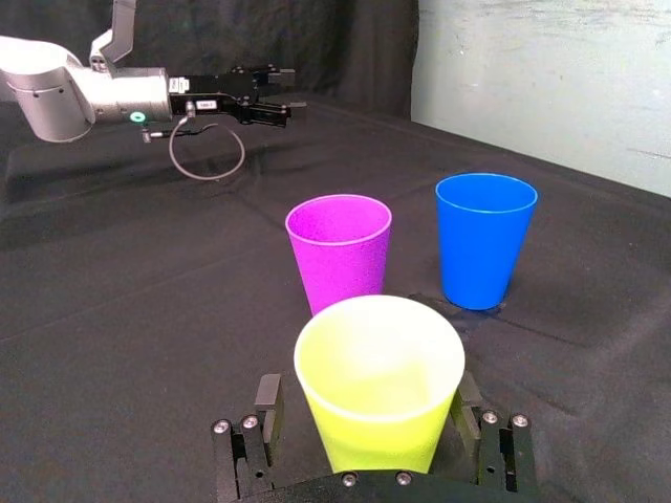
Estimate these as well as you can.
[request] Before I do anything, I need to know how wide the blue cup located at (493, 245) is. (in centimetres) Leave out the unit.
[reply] 5.1
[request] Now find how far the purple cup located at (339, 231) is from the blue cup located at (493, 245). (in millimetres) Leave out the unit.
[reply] 100
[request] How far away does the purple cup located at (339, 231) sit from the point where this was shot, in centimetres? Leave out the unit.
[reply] 28.4
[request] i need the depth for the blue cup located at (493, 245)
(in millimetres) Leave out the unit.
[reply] 255
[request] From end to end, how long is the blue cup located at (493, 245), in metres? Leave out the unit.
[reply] 0.096
